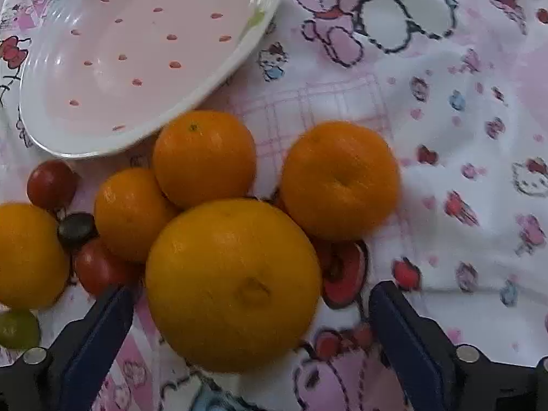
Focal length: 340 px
### To set a sponge in the same half of the image as the dark grape at (76, 228), should the robot put it in the right or left half?
Left.

### To line the large orange at (232, 281) up vertically with the dark grape at (76, 228) in the picture, must the large orange at (232, 281) slide to the right?
No.

